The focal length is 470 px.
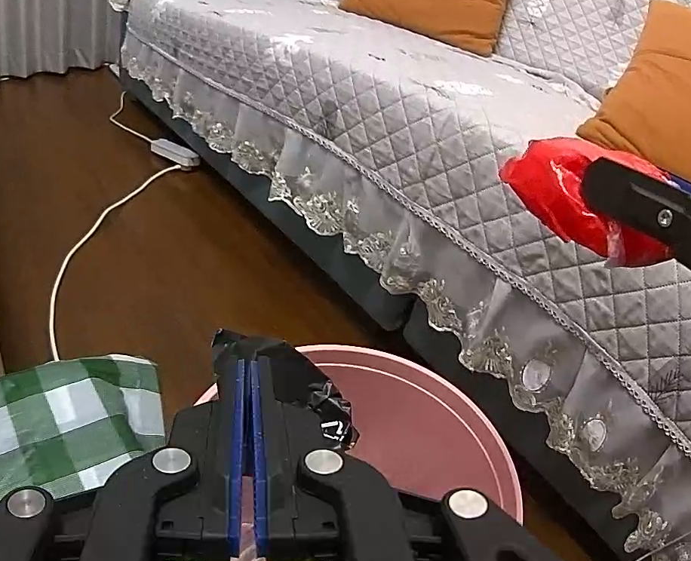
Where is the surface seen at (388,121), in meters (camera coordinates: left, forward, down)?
(-0.064, 0.599, -0.212)

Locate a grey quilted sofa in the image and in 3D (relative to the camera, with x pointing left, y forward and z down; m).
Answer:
[400, 93], at (-0.080, 0.581, -0.244)

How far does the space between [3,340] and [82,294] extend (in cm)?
16.7

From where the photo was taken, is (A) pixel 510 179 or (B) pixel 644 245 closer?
(B) pixel 644 245

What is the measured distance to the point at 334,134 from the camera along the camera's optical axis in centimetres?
68.1

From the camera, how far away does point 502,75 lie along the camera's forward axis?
33.45 inches

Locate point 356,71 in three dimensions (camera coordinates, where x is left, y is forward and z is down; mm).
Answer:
(-25, 623, -298)

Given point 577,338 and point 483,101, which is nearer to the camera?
point 577,338

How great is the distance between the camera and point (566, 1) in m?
0.919

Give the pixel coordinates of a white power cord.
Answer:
(176, 154)

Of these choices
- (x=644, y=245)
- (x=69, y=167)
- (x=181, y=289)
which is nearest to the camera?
(x=644, y=245)

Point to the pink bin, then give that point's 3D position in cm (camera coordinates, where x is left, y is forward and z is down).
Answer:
[438, 424], at (-8.3, 37.8, 12.1)

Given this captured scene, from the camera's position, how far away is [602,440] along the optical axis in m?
0.461

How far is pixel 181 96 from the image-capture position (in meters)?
1.029

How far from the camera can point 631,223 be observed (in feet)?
0.440

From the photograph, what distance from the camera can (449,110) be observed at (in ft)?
1.777

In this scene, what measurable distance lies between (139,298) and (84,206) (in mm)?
340

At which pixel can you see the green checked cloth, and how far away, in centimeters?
(8, 439), 20.0 centimeters

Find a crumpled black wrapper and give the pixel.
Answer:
(308, 386)

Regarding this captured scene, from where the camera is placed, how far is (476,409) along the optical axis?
35.6 centimetres

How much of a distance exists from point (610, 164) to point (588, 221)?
22 mm

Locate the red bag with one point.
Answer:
(563,200)

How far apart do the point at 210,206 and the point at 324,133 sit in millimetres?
413
